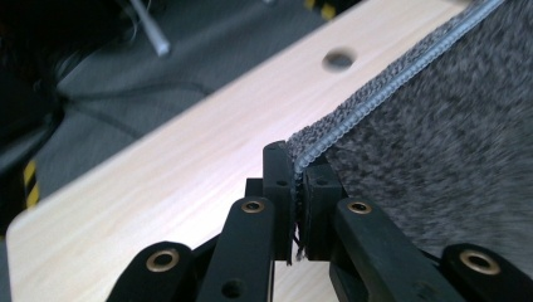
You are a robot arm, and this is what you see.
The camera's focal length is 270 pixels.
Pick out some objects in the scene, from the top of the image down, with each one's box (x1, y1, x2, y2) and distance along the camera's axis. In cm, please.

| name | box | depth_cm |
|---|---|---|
| black cable | [67, 81, 214, 103] | 144.4 |
| black cable | [69, 103, 143, 140] | 133.6 |

